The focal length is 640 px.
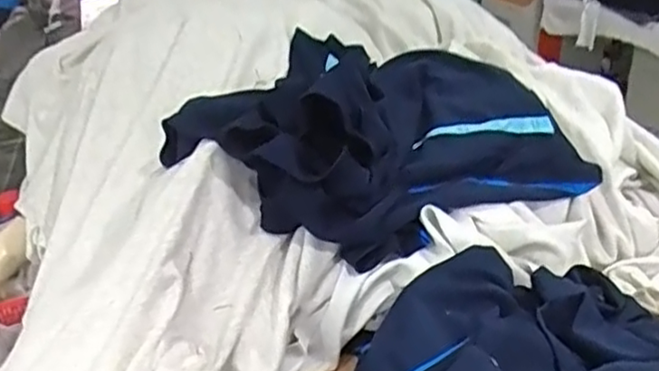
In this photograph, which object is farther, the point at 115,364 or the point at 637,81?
the point at 637,81

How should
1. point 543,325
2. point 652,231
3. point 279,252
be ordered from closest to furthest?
point 543,325, point 279,252, point 652,231

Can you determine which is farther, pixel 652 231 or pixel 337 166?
pixel 652 231

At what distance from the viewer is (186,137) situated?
821 mm

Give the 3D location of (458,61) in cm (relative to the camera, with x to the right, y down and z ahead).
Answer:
(19.6, -18.9, 97.5)

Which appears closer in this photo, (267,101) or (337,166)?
(337,166)

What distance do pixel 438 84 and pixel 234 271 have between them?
1.325 feet

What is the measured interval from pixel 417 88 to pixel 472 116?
89 millimetres

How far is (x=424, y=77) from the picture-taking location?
0.937 metres

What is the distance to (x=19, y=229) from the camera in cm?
140.8

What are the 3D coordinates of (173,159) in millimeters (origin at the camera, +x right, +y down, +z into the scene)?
(-208, -34, 855)

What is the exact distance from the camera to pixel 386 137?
83.3 centimetres

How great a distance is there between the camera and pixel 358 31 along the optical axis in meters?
1.240

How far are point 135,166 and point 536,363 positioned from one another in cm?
65.4

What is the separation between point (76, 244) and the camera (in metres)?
0.938

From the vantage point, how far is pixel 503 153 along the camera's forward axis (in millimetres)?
874

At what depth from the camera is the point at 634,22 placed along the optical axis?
216.6 cm

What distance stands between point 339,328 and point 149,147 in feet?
1.309

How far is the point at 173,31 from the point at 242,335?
22.26 inches

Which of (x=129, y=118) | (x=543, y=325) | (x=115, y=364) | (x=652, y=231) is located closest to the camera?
(x=543, y=325)

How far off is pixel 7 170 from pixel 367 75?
1761mm

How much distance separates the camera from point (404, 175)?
834mm

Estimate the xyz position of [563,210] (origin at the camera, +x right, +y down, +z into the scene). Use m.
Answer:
(0.316, 0.034, 0.867)
